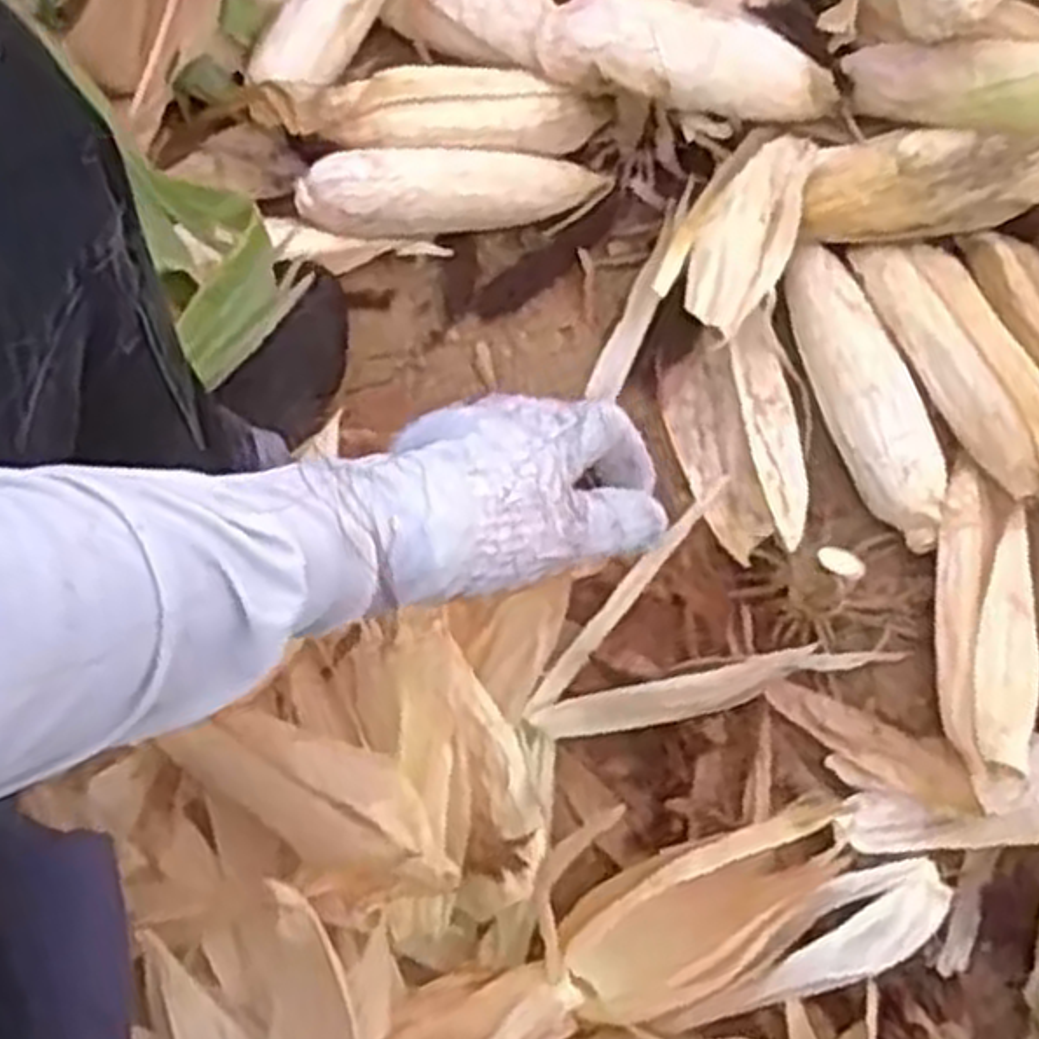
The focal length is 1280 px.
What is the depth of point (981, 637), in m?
0.773
